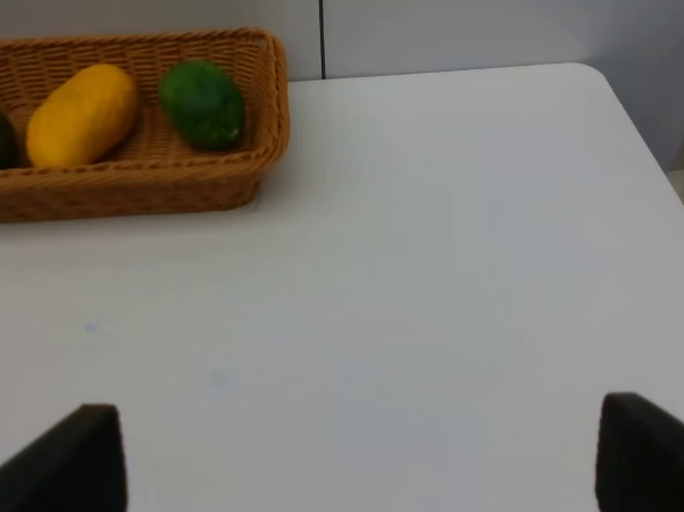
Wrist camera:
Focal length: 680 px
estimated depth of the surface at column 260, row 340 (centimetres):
45.7
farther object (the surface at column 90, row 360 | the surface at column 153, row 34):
surface at column 153, row 34
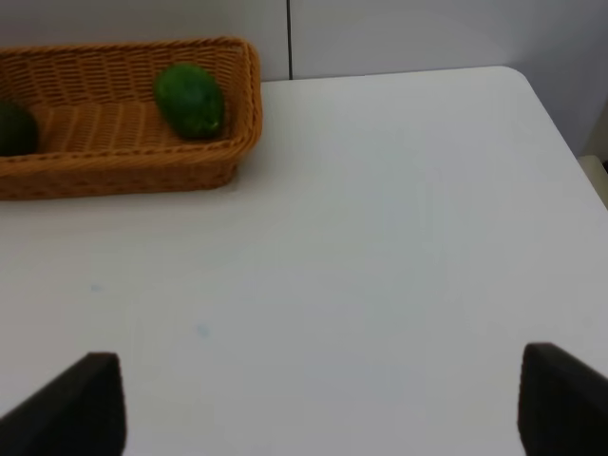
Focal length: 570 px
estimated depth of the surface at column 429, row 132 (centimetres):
60.7
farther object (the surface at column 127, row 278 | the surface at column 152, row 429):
surface at column 127, row 278
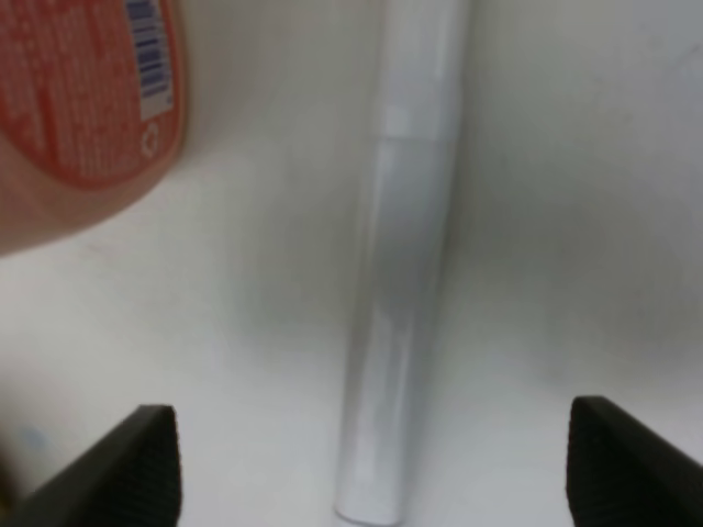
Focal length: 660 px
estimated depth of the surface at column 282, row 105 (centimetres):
13.1
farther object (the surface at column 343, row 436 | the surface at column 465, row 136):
surface at column 343, row 436
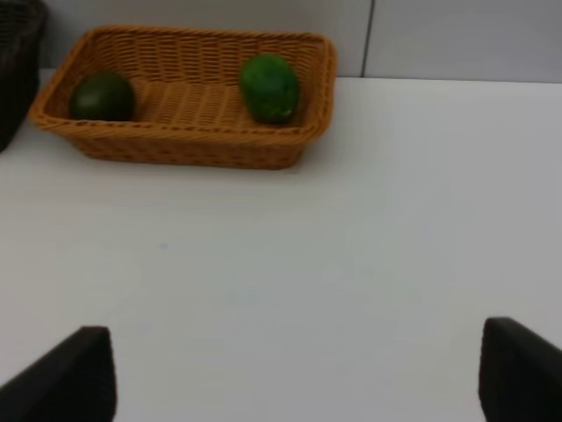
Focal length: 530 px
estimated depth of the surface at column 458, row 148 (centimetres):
57.7
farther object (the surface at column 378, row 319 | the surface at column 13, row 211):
surface at column 13, row 211
